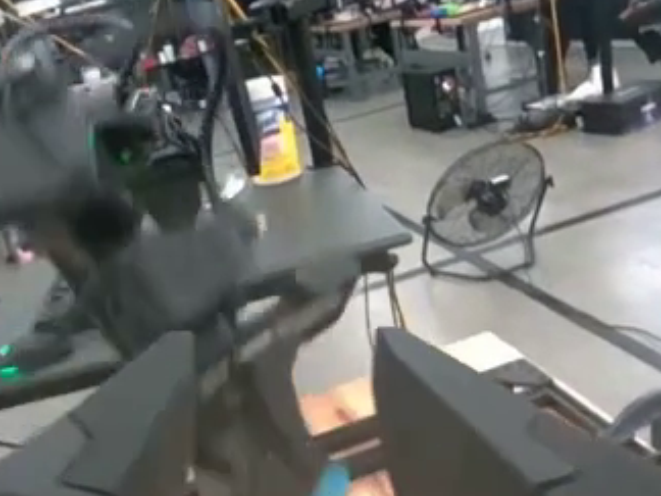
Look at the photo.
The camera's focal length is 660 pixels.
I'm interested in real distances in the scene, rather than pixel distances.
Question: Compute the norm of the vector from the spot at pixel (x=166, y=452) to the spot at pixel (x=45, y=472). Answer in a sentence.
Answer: My estimate is 0.02 meters.

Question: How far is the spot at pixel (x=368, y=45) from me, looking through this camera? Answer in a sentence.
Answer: I'd say 7.31 meters.

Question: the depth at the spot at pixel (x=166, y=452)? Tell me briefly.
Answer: Close to 0.08 meters.

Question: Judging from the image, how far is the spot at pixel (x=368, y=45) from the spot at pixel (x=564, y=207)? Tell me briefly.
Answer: Somewhere around 4.10 meters.

